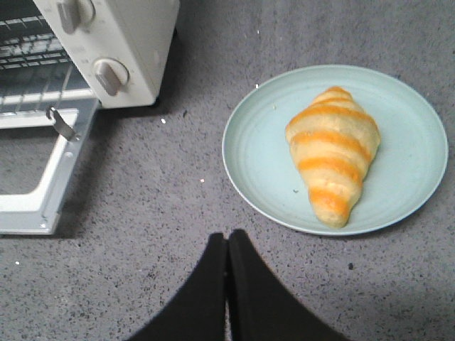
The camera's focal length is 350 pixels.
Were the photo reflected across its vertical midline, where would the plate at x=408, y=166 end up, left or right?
Left.
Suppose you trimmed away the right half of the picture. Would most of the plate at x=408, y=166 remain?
No.
